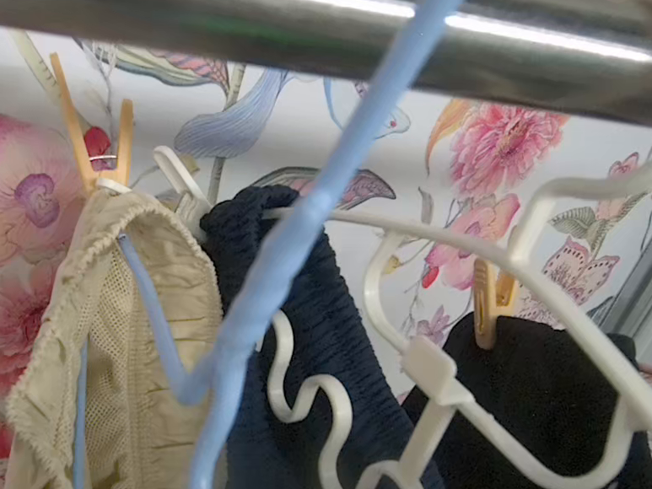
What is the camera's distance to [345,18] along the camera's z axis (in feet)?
0.334

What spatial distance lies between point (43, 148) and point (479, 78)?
0.247m

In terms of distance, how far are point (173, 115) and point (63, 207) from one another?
82mm

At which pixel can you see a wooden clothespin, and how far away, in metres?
[88,152], 0.303 metres

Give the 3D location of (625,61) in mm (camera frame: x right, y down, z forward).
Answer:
(55, -32, 126)

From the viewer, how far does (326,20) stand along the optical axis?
101 millimetres

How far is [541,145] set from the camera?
0.560 m

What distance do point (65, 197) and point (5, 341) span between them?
3.89 inches

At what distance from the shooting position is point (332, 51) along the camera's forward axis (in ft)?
0.343

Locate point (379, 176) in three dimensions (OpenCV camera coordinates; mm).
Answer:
(35, -47, 459)

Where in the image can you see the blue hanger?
(282, 233)

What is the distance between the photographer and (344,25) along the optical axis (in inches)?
4.03

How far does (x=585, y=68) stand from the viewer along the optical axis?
0.124 m

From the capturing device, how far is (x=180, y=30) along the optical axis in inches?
3.69

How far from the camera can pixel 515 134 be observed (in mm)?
533
